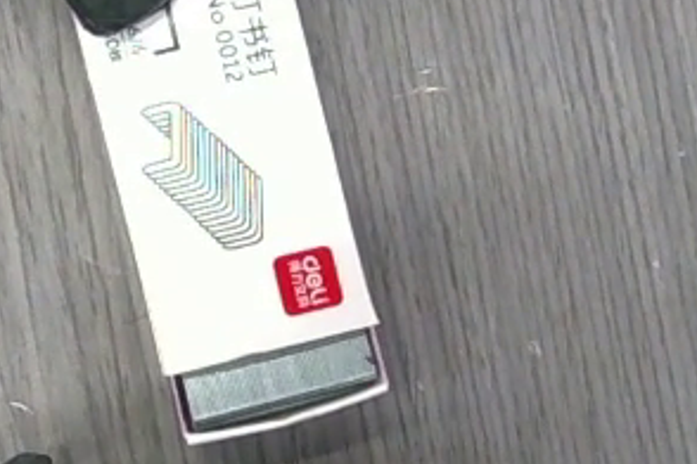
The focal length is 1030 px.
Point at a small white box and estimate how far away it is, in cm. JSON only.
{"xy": [216, 138], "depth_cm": 14.2}
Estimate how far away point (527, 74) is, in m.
0.16
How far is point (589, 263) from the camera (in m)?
0.16
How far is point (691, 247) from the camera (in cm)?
16.1
